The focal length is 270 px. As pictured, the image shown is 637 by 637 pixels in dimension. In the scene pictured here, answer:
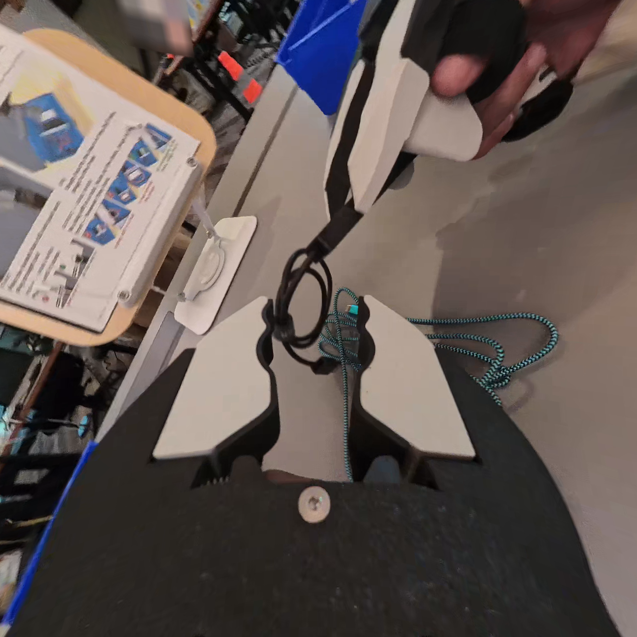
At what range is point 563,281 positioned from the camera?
17.3cm

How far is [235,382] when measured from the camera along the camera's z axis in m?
0.079

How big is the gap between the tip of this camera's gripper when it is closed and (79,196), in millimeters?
367

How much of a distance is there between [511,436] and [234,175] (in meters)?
0.696

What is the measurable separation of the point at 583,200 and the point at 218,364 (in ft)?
0.823

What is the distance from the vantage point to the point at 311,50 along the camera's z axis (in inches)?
13.35

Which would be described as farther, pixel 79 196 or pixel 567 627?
pixel 79 196

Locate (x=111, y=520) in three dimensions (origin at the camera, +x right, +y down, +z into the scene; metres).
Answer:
(-0.039, 0.038, 0.050)

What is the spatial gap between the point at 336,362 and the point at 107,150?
0.384 m

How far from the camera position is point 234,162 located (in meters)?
0.639

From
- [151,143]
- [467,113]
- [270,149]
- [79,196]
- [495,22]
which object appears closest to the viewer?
[495,22]

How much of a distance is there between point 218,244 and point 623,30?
51.4 centimetres

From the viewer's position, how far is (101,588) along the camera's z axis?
40 mm

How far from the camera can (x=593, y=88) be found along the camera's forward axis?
0.662 ft

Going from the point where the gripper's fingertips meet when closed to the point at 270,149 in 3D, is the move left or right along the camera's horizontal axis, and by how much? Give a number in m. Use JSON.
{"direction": "left", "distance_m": 0.095}

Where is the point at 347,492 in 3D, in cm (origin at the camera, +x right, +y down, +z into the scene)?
(0.6, 3.3, 5.1)

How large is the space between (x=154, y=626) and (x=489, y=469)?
64 mm

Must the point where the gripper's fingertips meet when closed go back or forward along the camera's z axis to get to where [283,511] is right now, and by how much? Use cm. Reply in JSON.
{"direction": "back", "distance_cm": 9.5}

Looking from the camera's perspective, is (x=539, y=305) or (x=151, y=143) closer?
(x=539, y=305)

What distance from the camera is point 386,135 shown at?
11.1 centimetres

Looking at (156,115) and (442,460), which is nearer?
(442,460)

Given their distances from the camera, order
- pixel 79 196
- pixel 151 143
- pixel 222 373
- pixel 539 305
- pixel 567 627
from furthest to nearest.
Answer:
pixel 151 143
pixel 79 196
pixel 539 305
pixel 222 373
pixel 567 627

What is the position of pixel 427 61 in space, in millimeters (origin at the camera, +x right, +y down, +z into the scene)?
(42, -100, 104)

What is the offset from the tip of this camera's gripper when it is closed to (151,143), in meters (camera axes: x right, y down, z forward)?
(-0.216, -0.218, 0.206)

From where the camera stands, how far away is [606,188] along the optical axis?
176mm

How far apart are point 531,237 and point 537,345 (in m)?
0.081

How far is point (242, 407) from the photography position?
71 millimetres
